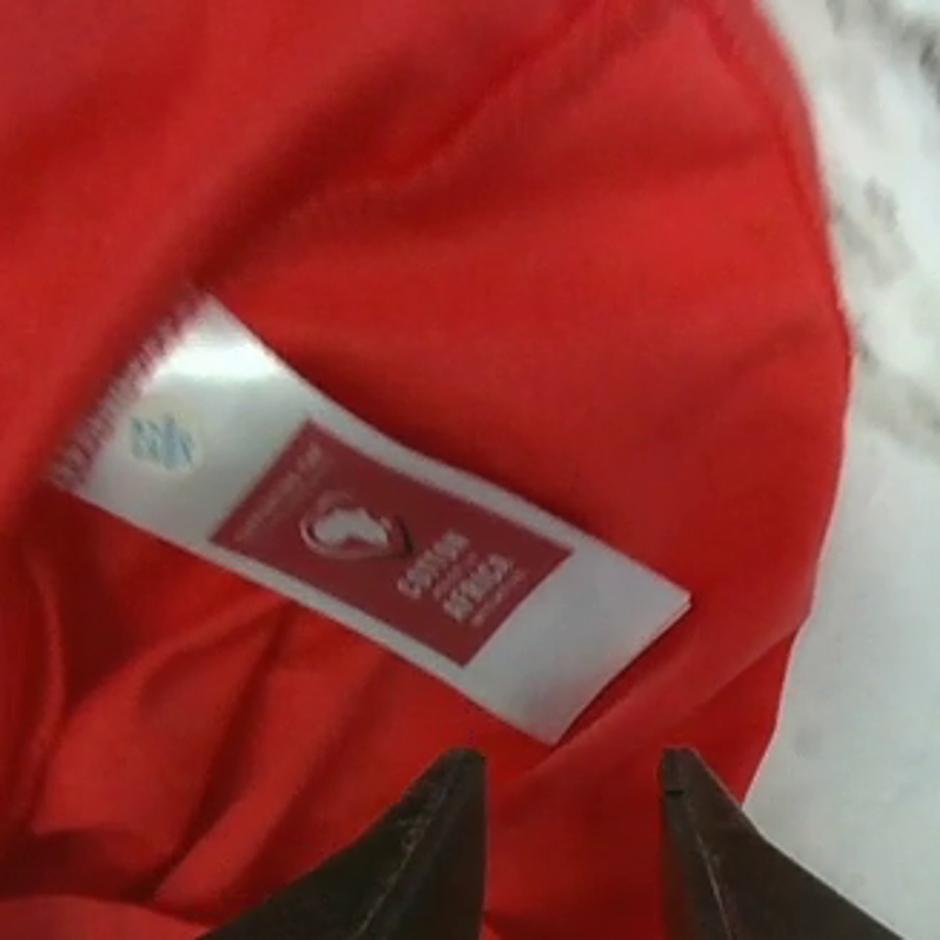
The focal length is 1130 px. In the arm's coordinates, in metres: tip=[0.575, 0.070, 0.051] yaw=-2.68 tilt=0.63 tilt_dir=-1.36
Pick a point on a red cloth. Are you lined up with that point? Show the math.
Red cloth: pixel (488, 173)
Where the gripper would land if it went straight down: (550, 722)
Offset right in the picture: about -0.007 m
Offset up in the picture: about 0.075 m
Picture right, in the arm's axes = (cos(yaw), sin(yaw)) = (cos(-2.68), sin(-2.68)) = (-0.895, -0.445)
Picture up, in the arm's axes = (-sin(yaw), cos(yaw)) = (0.445, -0.895)
Move = offset right * picture right + offset up * picture up = -0.007 * (-0.895, -0.445) + 0.075 * (0.445, -0.895) = (0.040, -0.064) m
New position = tip + move = (0.575, 0.070) + (0.040, -0.064) = (0.615, 0.006) m
Distance to move = sqrt(0.040^2 + (-0.064)^2) = 0.075 m
Lined up (within 0.02 m)? 0.075 >= 0.02, so no
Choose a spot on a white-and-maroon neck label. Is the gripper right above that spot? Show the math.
White-and-maroon neck label: pixel (216, 448)
Where the gripper would land if it went straight down: (550, 722)
Offset right in the picture: about -0.041 m
Offset up in the picture: about 0.044 m
Picture right, in the arm's axes = (cos(yaw), sin(yaw)) = (cos(-2.68), sin(-2.68)) = (-0.895, -0.445)
Picture up, in the arm's axes = (-sin(yaw), cos(yaw)) = (0.445, -0.895)
Move = offset right * picture right + offset up * picture up = -0.041 * (-0.895, -0.445) + 0.044 * (0.445, -0.895) = (0.056, -0.021) m
New position = tip + move = (0.575, 0.070) + (0.056, -0.021) = (0.631, 0.049) m
Distance to move = sqrt(0.056^2 + (-0.021)^2) = 0.060 m
Lined up (within 0.02 m)? 0.060 >= 0.02, so no
